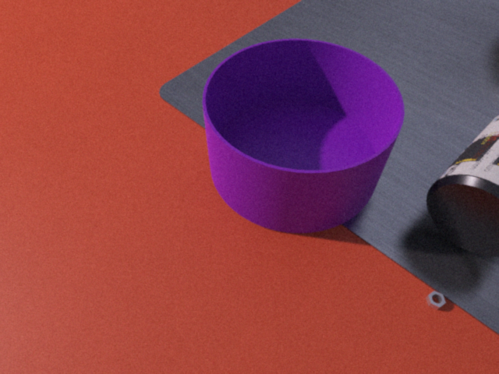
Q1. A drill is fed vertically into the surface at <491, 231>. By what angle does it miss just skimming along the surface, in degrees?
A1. 0

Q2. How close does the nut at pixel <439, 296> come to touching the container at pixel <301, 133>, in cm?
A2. 7.3

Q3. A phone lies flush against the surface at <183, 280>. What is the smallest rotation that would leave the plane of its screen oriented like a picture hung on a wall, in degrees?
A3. 90

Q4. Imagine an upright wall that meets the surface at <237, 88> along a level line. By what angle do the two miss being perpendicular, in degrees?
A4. 90

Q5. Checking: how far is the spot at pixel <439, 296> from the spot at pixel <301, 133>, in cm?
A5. 16.3

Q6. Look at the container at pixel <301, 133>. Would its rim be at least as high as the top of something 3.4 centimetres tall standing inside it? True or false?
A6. True.

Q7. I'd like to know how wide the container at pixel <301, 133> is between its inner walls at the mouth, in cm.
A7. 13.5

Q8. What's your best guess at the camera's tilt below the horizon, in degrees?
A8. 53

